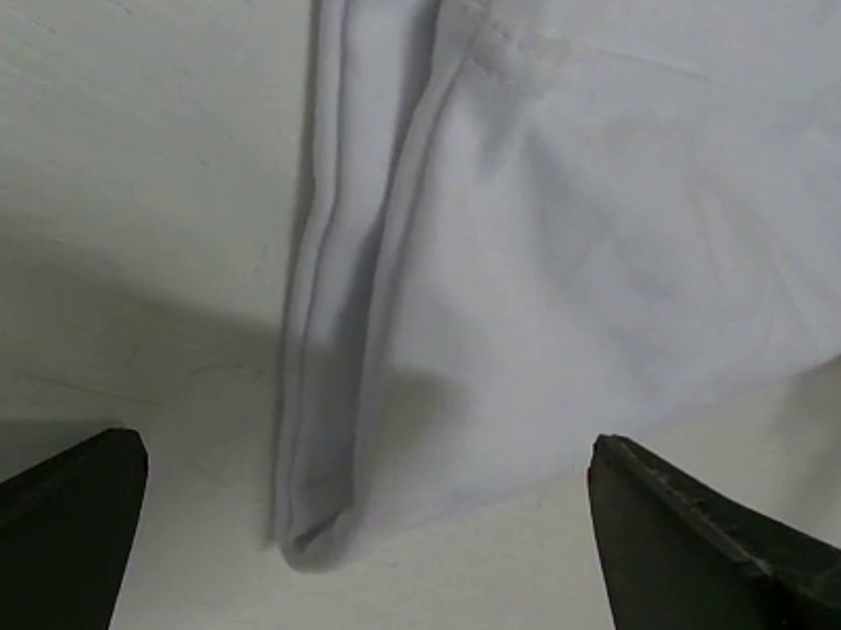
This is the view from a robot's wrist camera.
| sideways move to the clothing at [658, 161] | 3 in right |
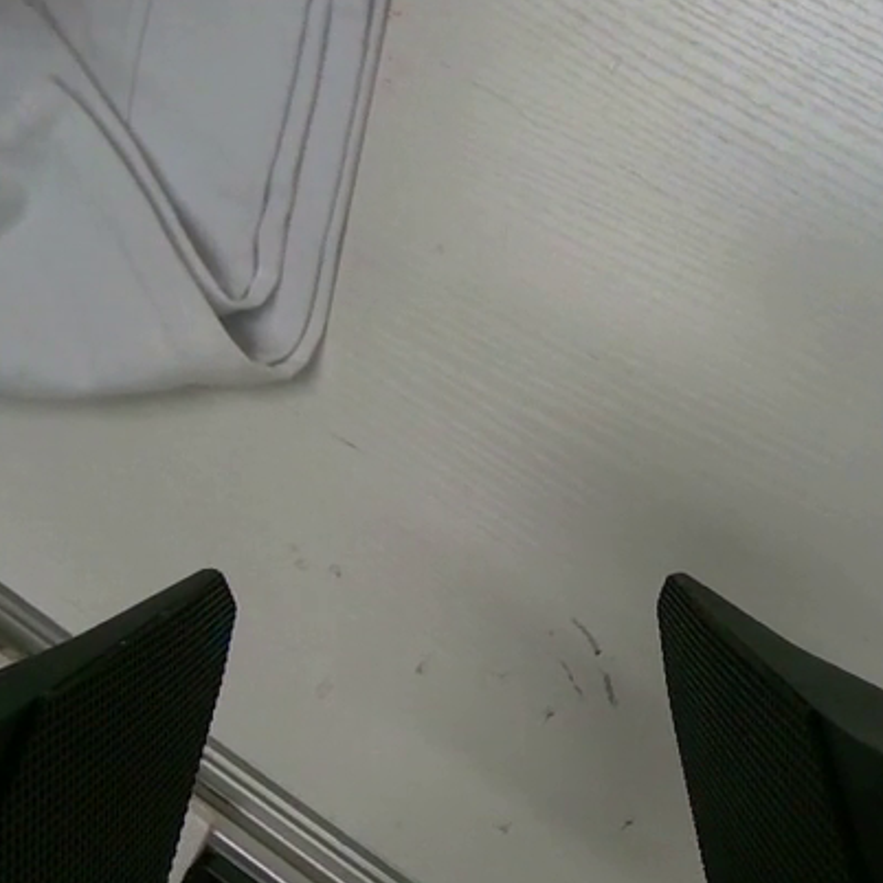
| sideways move to the clothing at [60, 240] | 6 in left |
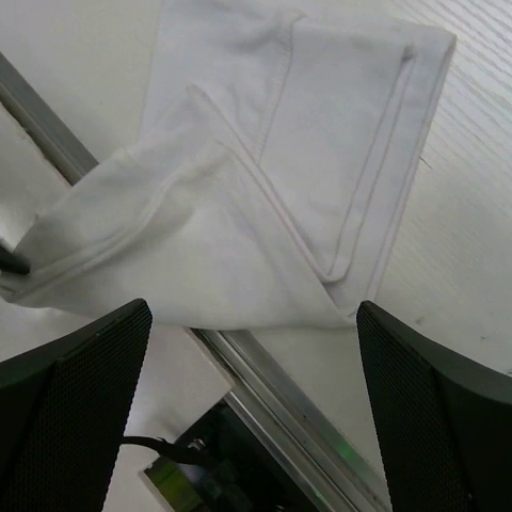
| sideways move to the aluminium rail at [35, 122] | 7 in left |
